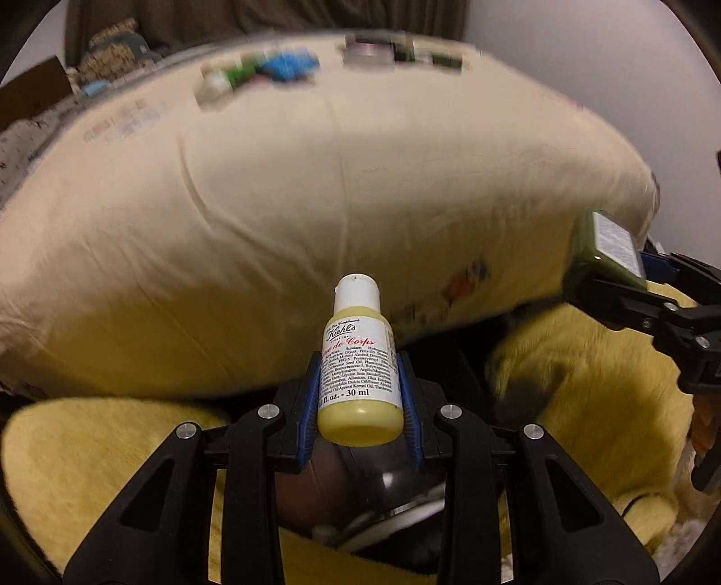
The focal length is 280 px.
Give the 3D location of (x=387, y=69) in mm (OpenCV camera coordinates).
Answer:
(31, -259, 250)

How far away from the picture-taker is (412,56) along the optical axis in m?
0.28

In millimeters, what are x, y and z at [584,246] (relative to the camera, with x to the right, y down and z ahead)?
(103, -20, 96)

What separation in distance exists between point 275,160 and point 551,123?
0.29m

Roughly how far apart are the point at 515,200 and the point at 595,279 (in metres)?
0.11

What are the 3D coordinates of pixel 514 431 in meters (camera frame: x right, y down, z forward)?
(0.046, 0.043, 0.066)

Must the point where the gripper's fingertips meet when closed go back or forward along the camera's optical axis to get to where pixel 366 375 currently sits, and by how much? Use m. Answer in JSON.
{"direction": "back", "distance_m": 0.039}

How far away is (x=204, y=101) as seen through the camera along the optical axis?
17.0cm

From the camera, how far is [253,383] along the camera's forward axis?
26.3cm

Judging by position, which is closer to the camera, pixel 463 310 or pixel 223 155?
pixel 223 155

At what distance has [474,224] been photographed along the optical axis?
188mm

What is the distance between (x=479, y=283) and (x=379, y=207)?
148 mm

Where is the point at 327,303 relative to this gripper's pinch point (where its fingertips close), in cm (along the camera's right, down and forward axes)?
(-2.3, -2.5, 6.6)

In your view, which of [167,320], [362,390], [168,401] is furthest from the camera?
[168,401]

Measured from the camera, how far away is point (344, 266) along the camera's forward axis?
176 millimetres

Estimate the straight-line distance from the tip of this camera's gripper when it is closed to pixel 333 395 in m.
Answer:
0.04

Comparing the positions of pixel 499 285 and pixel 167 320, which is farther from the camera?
pixel 499 285

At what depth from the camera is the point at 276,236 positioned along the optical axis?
5.90 inches

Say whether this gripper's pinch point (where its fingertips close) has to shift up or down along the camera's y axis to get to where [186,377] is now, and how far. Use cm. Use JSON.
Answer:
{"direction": "down", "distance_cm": 4.6}

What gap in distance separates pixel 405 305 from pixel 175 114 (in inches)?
10.77

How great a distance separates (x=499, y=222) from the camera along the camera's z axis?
19.4cm

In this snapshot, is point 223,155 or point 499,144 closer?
point 223,155

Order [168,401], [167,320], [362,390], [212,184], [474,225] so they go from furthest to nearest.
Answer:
[168,401] > [474,225] > [167,320] > [212,184] > [362,390]

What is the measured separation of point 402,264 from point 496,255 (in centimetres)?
9.8

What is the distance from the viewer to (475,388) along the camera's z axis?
33.2cm

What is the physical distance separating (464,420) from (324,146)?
151mm

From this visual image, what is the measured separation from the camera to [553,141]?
18.7 centimetres
